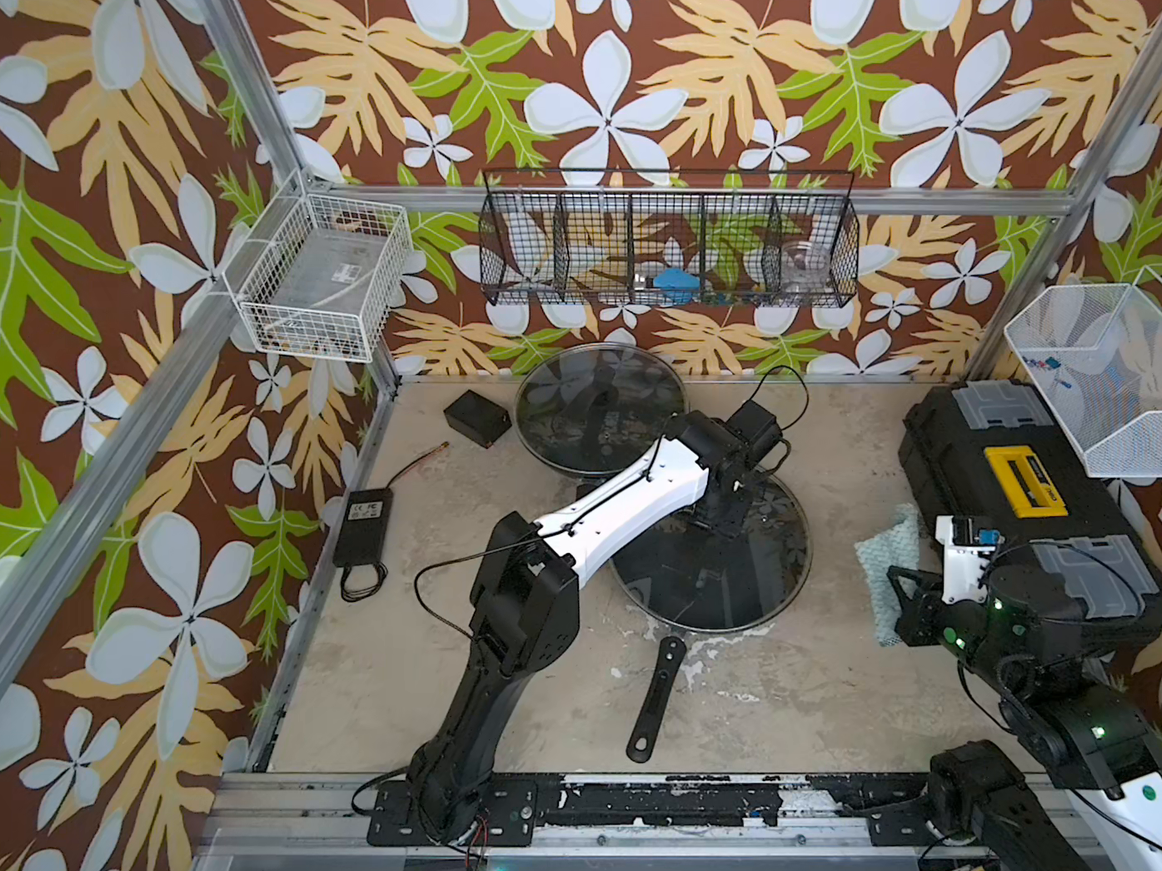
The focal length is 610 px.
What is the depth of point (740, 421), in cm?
71.0
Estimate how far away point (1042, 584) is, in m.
0.534
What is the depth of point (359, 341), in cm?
80.5
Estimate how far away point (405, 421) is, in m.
1.166
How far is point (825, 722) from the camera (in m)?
0.829
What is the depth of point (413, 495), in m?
1.065
